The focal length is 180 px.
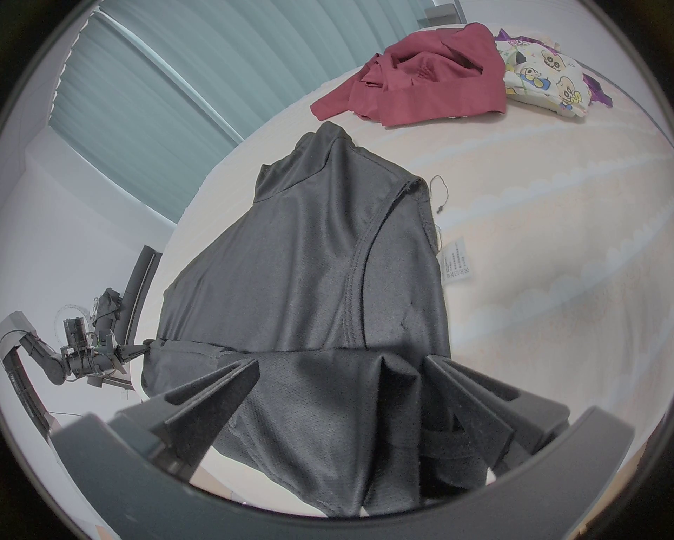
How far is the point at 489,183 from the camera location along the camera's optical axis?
11.1cm

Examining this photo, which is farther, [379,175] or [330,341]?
[379,175]

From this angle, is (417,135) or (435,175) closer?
(435,175)

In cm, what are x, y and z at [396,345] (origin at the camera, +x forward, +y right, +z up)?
(10.1, 3.6, -4.5)

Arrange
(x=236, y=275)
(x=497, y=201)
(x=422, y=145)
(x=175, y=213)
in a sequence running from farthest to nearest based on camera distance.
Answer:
(x=175, y=213) > (x=236, y=275) > (x=422, y=145) > (x=497, y=201)

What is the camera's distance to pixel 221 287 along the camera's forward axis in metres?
0.220

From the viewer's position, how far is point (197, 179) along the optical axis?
4.828 ft

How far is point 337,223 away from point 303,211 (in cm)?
5.3

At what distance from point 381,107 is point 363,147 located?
2.59 inches

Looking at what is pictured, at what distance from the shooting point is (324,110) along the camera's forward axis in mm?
318

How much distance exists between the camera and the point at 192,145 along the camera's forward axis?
114.7 cm

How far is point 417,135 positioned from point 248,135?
162.4 cm

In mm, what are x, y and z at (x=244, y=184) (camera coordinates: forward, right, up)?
(395, -227, 211)

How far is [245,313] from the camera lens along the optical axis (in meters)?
0.171

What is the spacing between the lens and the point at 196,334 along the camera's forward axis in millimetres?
209

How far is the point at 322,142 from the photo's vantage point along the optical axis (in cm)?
21.2

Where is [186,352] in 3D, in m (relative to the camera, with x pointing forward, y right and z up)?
(0.185, -0.199, -0.108)

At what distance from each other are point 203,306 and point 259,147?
589 millimetres

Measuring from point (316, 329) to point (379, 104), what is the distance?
27.5 centimetres

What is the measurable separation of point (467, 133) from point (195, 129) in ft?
6.262

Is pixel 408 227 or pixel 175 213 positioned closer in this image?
pixel 408 227

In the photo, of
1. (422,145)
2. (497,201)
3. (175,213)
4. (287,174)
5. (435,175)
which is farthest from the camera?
(175,213)

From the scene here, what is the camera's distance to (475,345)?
0.264 feet
